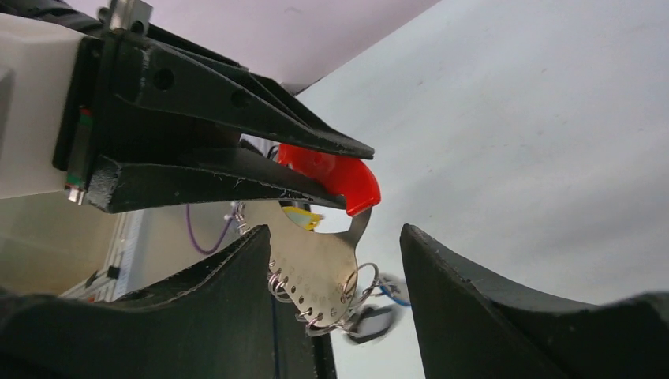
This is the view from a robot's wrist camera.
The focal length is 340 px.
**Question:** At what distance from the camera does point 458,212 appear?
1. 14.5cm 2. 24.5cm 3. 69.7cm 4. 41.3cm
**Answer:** 4

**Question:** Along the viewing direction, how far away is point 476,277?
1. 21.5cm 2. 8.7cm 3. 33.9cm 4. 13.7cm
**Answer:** 2

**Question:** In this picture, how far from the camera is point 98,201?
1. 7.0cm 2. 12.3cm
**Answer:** 2

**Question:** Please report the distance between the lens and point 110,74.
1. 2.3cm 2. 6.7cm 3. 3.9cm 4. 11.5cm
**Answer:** 4

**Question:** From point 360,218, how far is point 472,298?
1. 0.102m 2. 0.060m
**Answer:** 1

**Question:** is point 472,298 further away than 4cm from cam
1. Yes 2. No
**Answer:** 1

